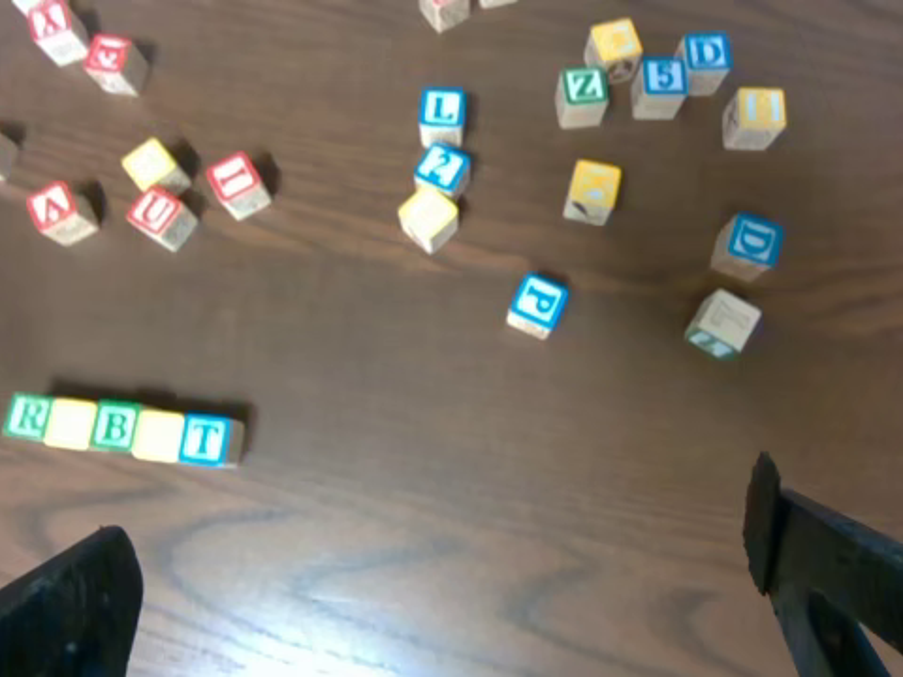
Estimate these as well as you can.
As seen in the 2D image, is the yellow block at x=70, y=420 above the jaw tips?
yes

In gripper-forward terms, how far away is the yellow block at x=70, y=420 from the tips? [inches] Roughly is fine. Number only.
10

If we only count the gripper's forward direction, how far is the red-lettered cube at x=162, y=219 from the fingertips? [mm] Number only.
344

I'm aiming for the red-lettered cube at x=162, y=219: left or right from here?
left

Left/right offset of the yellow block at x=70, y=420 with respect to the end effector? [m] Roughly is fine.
left by 0.23

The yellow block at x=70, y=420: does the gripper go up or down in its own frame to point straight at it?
down

